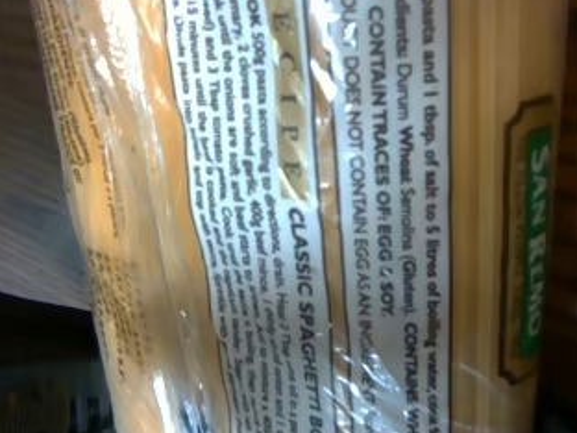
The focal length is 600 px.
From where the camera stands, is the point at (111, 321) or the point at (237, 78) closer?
The point at (237, 78)
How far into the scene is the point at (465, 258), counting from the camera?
2.5 inches
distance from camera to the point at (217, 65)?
2.5 inches
